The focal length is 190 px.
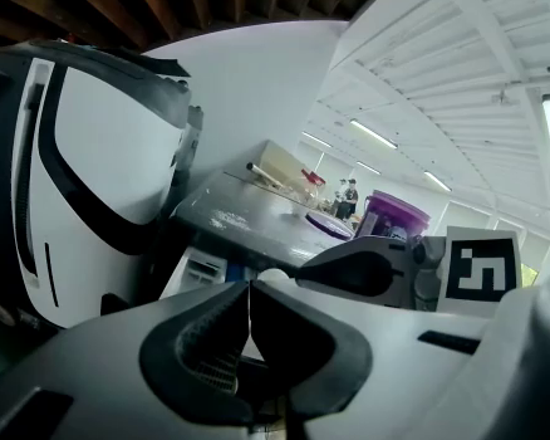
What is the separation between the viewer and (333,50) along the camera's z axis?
4.390 ft

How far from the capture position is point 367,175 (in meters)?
6.110

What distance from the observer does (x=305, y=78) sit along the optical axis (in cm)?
140.4

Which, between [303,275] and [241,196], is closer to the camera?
[303,275]

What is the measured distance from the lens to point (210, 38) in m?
1.053

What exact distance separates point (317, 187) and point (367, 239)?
951 mm

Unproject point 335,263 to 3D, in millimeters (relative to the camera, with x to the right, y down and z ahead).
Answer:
(63, 45, 197)

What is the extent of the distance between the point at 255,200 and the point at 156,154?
11.37 inches

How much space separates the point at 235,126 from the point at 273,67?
2.009 ft

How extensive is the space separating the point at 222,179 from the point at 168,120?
25.5 centimetres

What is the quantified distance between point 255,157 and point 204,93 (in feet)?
2.308

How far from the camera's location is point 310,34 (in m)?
1.216

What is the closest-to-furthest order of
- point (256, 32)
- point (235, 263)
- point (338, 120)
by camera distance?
point (235, 263) < point (256, 32) < point (338, 120)

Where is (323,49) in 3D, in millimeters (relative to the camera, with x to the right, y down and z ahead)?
(499, -1504, 1312)

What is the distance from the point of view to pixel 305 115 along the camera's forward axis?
154.9cm

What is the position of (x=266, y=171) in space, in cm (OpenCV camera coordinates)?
(-6.1, -38.5, 148.3)

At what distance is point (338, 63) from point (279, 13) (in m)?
1.008

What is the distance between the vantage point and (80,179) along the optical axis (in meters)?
0.274

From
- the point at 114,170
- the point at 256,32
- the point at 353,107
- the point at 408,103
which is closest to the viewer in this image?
the point at 114,170

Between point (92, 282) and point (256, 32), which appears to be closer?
point (92, 282)

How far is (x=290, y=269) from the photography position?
0.277m

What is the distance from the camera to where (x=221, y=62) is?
46.17 inches
